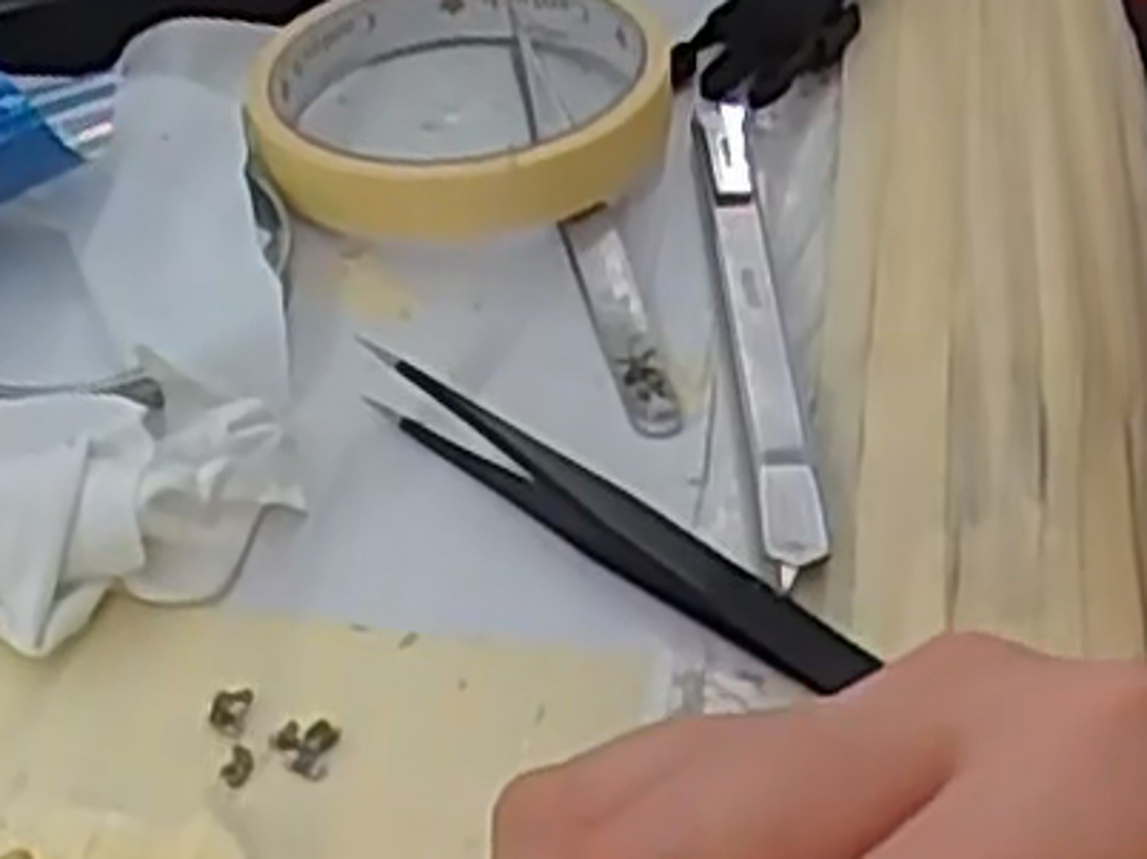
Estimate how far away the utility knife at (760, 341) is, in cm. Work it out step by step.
Edges: (719, 100), (802, 573)
Physical span across the line of sight ≈ 9.0 cm
Span in pixels = √((802 - 719)² + (573 - 100)²) = 480 px
Focal length ≈ 1840 px
Depth = focal length × physical span / span in pixels = 1840 × 9.0 / 480 = 34.5 cm
